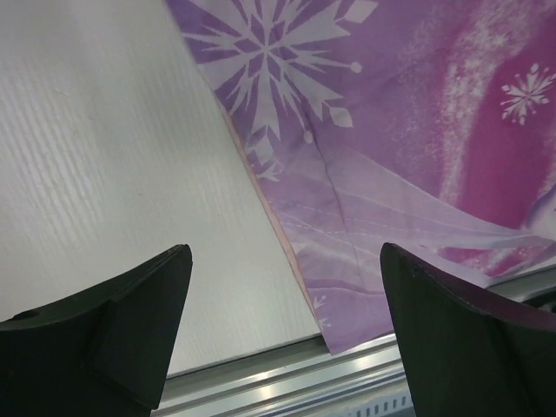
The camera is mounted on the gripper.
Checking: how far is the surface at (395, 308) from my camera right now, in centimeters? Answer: 13.0
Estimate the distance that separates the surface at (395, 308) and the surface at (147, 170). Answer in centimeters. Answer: 15.9
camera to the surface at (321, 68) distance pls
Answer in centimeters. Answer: 20.3
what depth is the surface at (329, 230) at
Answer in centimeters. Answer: 25.5
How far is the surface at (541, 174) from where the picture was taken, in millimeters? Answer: 279
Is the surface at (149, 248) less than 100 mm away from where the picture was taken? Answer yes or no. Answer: No
